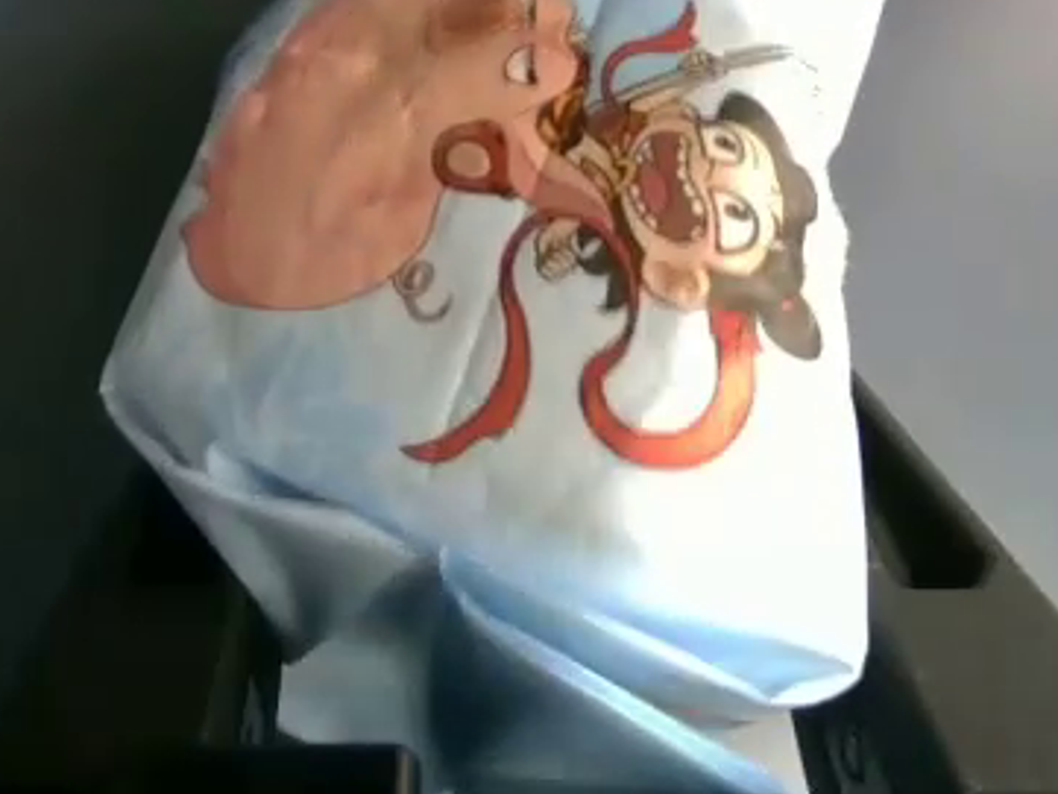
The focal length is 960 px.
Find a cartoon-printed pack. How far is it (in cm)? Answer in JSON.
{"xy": [479, 370], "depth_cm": 8.3}
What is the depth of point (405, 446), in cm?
8.1
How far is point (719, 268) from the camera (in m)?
0.086
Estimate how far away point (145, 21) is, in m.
0.253
